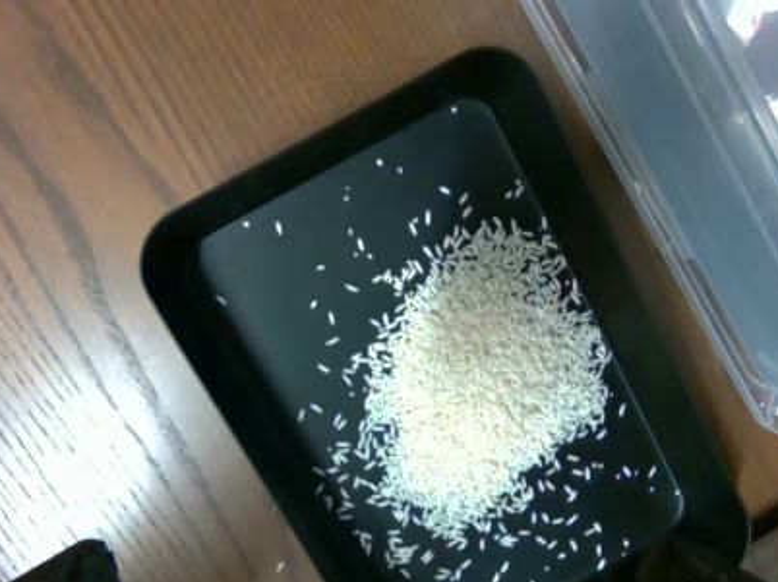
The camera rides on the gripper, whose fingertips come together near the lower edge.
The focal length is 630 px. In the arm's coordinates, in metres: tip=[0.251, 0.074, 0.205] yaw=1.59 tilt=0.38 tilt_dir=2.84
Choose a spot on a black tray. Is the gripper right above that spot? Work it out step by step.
Black tray: pixel (463, 128)
Spot straight below the gripper: (320, 374)
Offset right in the image ≈ 0.067 m
Offset up in the image ≈ 0.119 m
Image right, in the arm's axes = (cos(yaw), sin(yaw)) = (cos(1.59), sin(1.59)) = (-0.019, 1.000)
Image up, in the arm's axes = (-sin(yaw), cos(yaw)) = (-1.000, -0.019)
Move = offset right × image right + offset up × image up = 0.067 × (-0.019, 1.000) + 0.119 × (-1.000, -0.019) = (-0.120, 0.065) m
Goal = tip + move = (0.251, 0.074) + (-0.120, 0.065) = (0.131, 0.139) m
Distance to move = √((-0.120)² + 0.065²) = 0.136 m
Lined up (within 0.02 m)? 0.136 ≥ 0.02, so no
